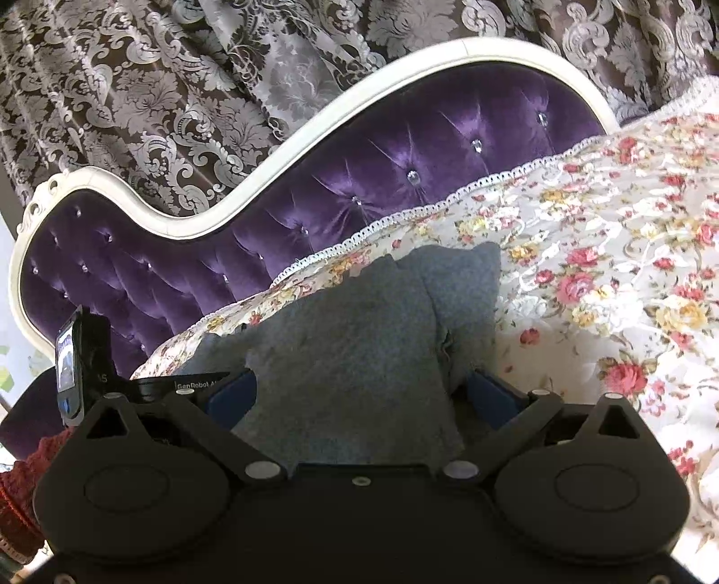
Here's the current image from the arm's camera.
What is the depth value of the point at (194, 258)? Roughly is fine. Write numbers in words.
Five hundred seventy-two millimetres

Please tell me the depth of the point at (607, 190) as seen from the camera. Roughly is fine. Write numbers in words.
Two hundred twenty-seven millimetres

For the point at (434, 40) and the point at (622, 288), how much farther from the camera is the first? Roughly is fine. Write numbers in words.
Two hundred two millimetres

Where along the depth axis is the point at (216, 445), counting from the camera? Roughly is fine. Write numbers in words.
Sixty-four millimetres

